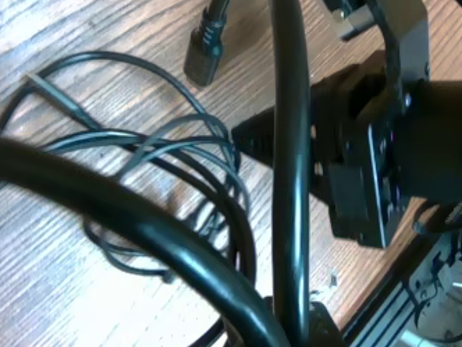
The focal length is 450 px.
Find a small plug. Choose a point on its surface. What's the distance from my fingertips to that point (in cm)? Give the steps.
Where the fingertips would meet: pixel (294, 321), depth: about 9.5 cm
Small plug: pixel (206, 48), depth: about 27.2 cm
Ahead = object depth - fingertip depth = 27.2 - 9.5 = 17.7 cm
Right of the fingertips: about -5.5 cm
Down from the fingertips: about -10.2 cm
Total distance = sqrt(ahead^2 + right^2 + down^2) = sqrt(17.7^2 + (-5.5)^2 + (-10.2)^2) = 21.2 cm
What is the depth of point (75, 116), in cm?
25.9
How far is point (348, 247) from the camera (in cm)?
42.5
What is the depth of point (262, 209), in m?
0.355
